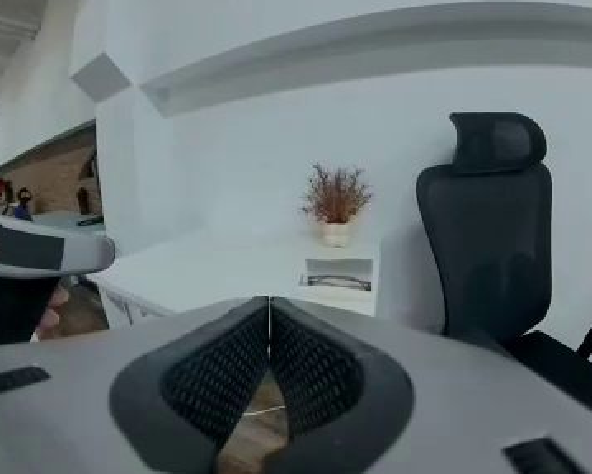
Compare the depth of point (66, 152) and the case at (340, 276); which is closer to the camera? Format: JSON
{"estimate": "case at (340, 276)"}
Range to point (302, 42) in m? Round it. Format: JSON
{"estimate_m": 0.69}
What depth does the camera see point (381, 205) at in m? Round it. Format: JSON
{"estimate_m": 0.85}
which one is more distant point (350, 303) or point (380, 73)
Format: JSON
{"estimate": "point (380, 73)"}
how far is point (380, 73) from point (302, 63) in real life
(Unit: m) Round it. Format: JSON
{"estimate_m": 0.29}
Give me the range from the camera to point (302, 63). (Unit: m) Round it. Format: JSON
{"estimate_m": 0.76}
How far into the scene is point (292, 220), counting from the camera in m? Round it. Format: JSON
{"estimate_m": 0.98}
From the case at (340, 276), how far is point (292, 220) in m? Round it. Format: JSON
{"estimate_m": 0.45}
